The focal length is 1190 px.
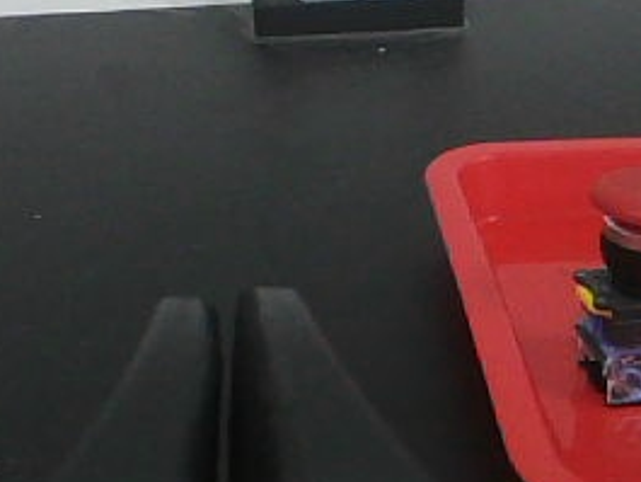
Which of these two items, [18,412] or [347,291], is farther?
[347,291]

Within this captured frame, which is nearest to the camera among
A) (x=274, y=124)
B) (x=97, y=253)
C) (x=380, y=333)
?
(x=380, y=333)

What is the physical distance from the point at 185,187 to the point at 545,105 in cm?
22.5

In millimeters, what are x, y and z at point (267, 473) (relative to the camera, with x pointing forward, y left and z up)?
(95, 4, -18)

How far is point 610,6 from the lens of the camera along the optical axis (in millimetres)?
869

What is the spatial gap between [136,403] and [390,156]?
0.551 m

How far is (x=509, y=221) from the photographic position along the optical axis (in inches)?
22.09

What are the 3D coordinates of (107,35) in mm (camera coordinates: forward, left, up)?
(843, 152, 147)

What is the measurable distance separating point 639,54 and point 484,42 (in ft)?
0.325

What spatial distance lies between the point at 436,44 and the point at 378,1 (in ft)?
0.170

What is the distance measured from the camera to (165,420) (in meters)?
0.093

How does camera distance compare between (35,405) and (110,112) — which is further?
(110,112)

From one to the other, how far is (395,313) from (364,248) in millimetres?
59

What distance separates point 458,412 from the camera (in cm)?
43.9

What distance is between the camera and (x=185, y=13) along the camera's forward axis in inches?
34.91

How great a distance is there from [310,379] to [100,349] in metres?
0.392

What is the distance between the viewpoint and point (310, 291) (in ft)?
1.691

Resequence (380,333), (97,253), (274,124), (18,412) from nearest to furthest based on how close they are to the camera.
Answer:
(18,412)
(380,333)
(97,253)
(274,124)

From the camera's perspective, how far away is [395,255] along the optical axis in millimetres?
542

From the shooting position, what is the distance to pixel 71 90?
74.7 centimetres

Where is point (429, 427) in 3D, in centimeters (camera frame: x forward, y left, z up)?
(43.0, -3.7, -6.3)

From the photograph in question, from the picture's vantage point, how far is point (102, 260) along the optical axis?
0.547 metres
